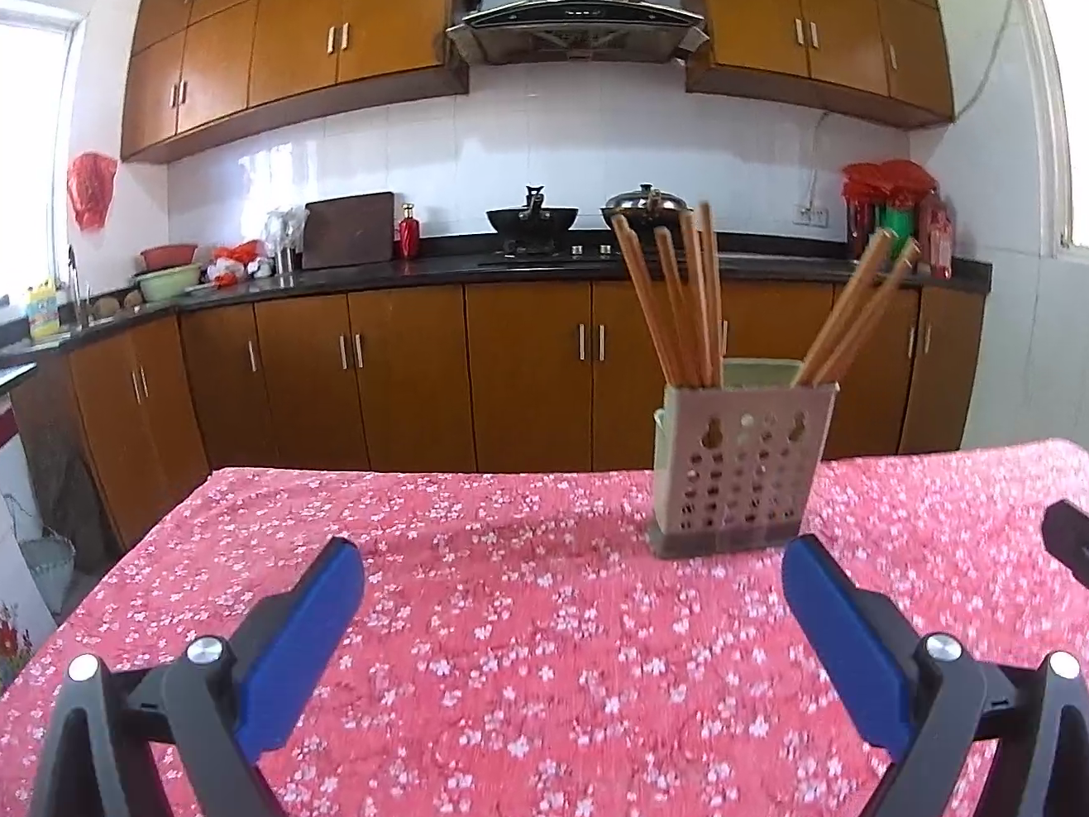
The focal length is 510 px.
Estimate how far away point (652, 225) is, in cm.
161.7
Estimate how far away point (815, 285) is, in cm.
149.0
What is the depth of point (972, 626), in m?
0.262
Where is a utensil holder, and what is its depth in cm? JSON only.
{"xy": [736, 450], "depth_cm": 35.9}
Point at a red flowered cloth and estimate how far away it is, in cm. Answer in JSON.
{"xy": [552, 726], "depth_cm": 23.8}
